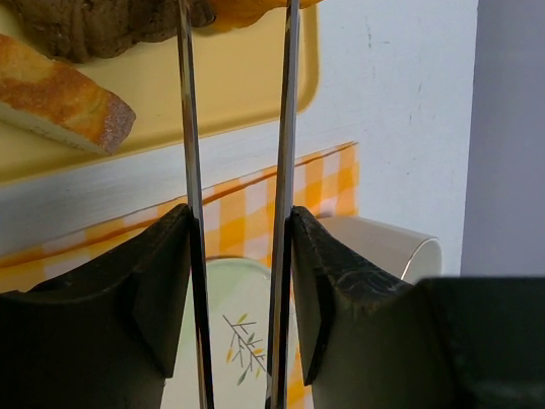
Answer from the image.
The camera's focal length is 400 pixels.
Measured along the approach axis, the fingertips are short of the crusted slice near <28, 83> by 3.5 centimeters.
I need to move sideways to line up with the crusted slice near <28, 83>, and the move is 7.9 centimeters left.
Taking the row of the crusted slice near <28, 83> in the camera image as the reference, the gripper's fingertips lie below it.
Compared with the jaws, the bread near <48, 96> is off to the left.
